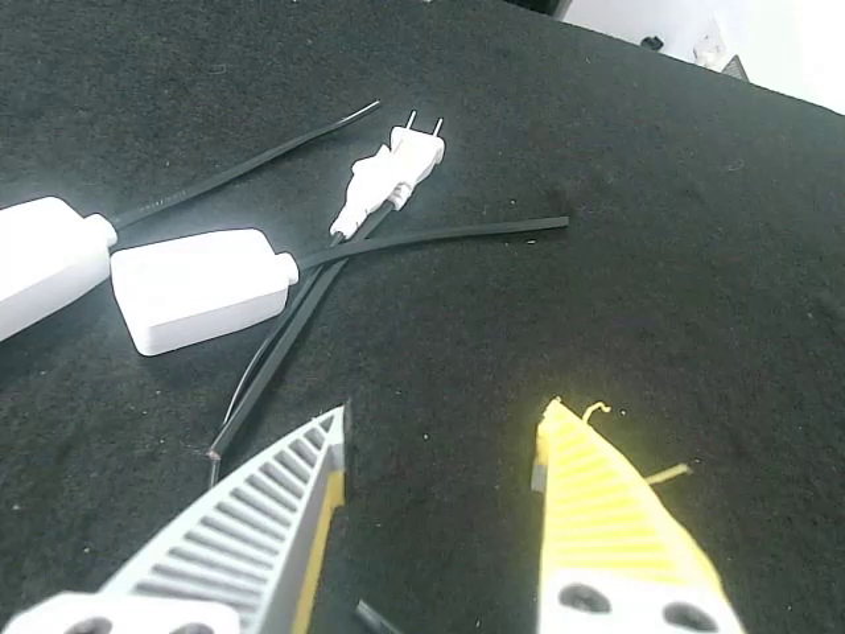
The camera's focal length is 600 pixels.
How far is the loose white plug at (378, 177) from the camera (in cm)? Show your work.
Real span ≈ 2.6 cm
Opposite edges: (358, 160), (406, 201)
Span in the image = √((406 − 358)² + (201 − 160)²) = 63 px
Distance from the camera = focal length × real span / span in the image = 600 × 2.6 / 63 = 24.8 cm
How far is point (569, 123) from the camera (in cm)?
32.1
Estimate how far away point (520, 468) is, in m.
0.202
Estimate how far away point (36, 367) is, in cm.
17.9
